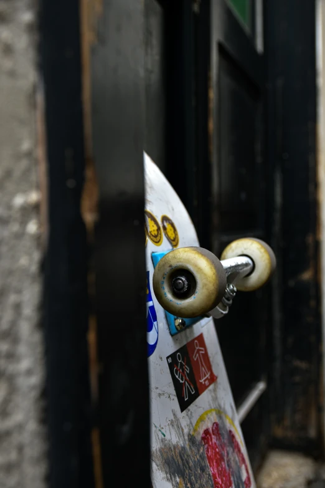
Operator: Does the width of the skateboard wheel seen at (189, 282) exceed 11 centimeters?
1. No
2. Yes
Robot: 1. No
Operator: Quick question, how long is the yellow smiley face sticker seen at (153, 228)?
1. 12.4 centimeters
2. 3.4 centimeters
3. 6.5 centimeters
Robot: 2. 3.4 centimeters
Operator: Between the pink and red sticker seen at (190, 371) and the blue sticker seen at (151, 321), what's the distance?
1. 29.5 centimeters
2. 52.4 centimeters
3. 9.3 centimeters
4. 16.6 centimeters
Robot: 3. 9.3 centimeters
